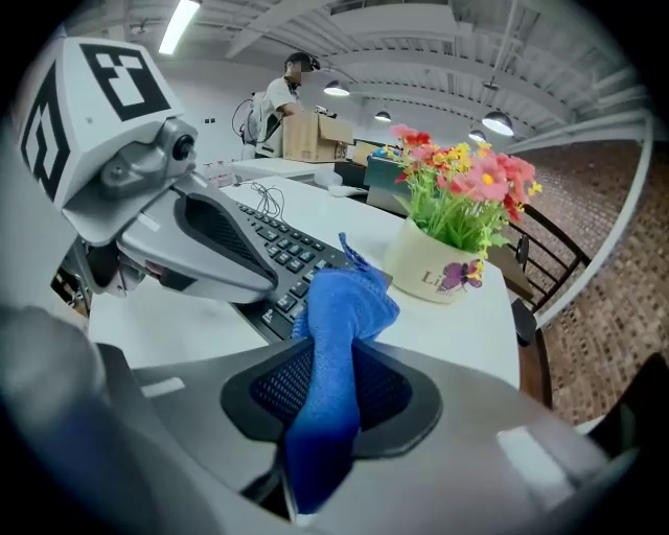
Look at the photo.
<question>Give me the range from the camera to the cloth near [340, 320].
Options: 10.3 cm | 21.1 cm | 42.9 cm | 5.1 cm</question>
<answer>10.3 cm</answer>
<question>how far between the cloth near [340, 320] and the spot at pixel [257, 178]
Options: 181.6 cm | 127.7 cm | 63.1 cm | 89.8 cm</question>
<answer>89.8 cm</answer>
<question>Distance of the spot at pixel [257, 178] from the lens?
Options: 73.0 cm | 17.7 cm | 8.7 cm | 35.9 cm</question>
<answer>73.0 cm</answer>
<question>What's the front-to-back distance from the keys near [275, 241] to the spot at pixel [396, 163], relative to the camera?
Options: 5.8 cm | 27.2 cm | 12.6 cm | 58.7 cm</question>
<answer>12.6 cm</answer>
